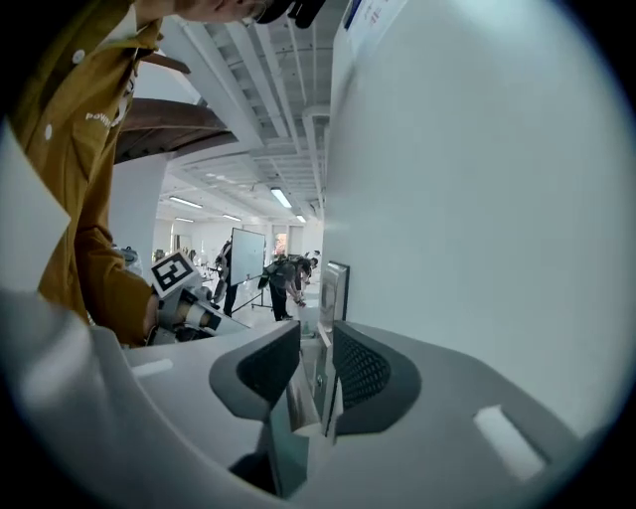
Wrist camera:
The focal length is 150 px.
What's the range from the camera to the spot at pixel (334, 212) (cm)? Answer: 23.6 centimeters
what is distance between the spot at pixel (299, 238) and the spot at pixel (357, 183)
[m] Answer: 4.069 meters
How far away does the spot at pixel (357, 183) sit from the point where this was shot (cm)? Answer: 15.6 centimeters
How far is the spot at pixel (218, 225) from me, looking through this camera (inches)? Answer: 155.9 inches
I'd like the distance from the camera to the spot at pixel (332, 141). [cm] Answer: 27.3 centimeters
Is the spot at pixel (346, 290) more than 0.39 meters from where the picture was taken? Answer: no
